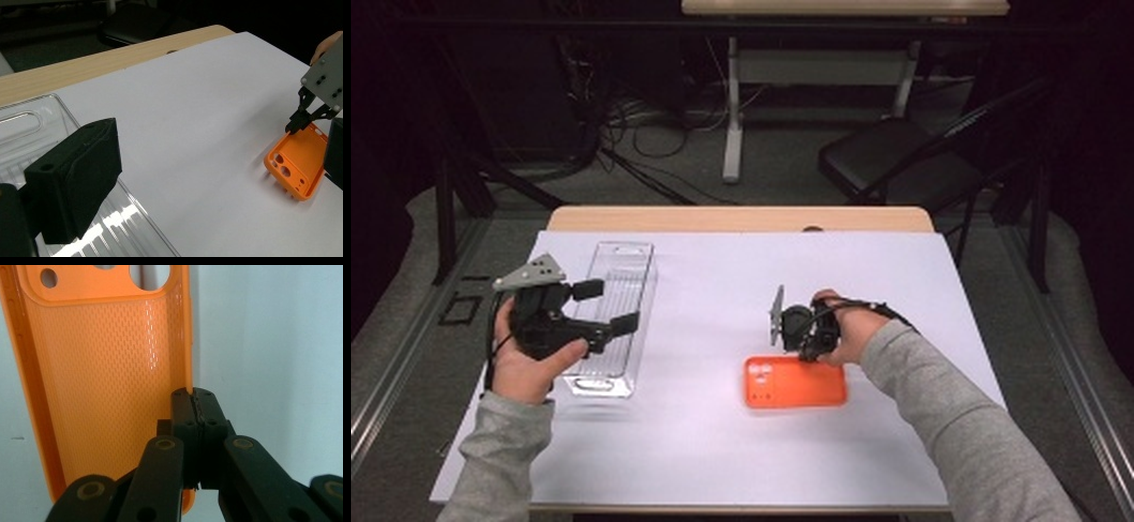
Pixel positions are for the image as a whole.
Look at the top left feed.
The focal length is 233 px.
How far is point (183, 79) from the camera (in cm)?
44.1
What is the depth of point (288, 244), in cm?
26.2
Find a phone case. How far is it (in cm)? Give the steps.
Location: (297, 166)
Opposite edges: (281, 138), (321, 177)
Size in pixels = sqrt((321 - 281)^2 + (177 - 138)^2) = 56 px
Actual size: about 7.7 cm
Depth = focal length * actual size / size in pixels = 233 * 7.7 / 56 = 32.0 cm
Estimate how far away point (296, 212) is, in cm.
29.3
